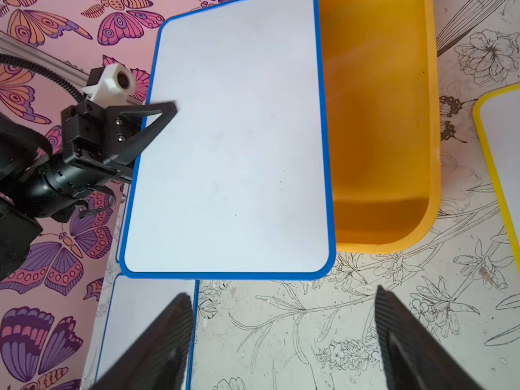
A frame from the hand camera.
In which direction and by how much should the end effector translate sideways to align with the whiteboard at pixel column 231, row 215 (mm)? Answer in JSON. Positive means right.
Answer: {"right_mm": -49}
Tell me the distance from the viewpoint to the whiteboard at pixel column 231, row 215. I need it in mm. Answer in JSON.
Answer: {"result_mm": 241}
